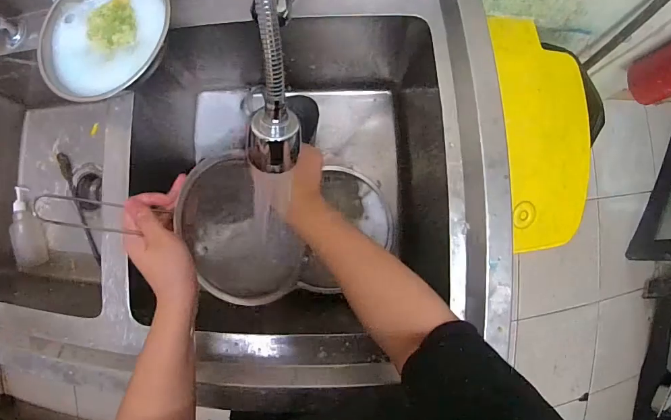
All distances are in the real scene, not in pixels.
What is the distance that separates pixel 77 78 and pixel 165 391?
0.375 meters

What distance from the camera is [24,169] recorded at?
739 mm

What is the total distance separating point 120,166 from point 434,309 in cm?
40.8

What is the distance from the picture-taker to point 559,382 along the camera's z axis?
4.524ft

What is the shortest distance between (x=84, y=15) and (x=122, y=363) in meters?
0.464

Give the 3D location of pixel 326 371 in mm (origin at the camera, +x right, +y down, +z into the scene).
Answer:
(-6, 196, 477)

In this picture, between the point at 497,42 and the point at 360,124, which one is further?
the point at 360,124

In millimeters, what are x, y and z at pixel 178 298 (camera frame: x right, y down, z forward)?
(-144, 87, 365)

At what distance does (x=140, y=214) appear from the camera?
36.3 centimetres

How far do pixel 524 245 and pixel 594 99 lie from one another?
0.320 m

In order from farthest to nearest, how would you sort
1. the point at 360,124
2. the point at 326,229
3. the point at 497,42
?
the point at 360,124 > the point at 497,42 > the point at 326,229

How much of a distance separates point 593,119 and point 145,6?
2.658 feet

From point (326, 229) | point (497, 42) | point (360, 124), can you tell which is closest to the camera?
point (326, 229)

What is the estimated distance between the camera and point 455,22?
49.3 cm

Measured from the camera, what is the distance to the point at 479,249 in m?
0.485

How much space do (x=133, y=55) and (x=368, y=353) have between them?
46.5 centimetres

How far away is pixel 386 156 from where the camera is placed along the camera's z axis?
781 millimetres

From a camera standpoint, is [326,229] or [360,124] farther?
[360,124]

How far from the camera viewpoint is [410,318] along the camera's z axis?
38.9 cm

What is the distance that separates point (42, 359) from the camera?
44.3 cm

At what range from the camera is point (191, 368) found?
38.0 cm

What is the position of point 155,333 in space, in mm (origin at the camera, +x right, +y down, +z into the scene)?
(-167, 125, 361)
